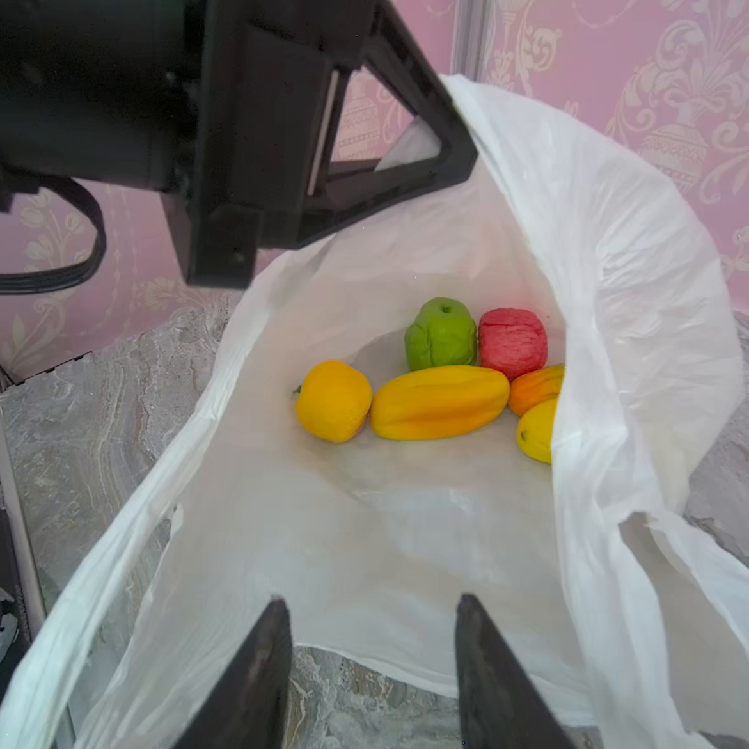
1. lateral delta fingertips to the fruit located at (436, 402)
Should be 61 millimetres right.
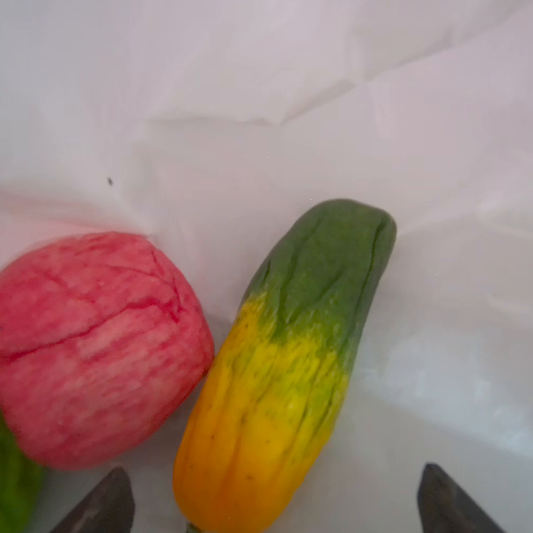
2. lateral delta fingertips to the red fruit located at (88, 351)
Should be 53 millimetres left.
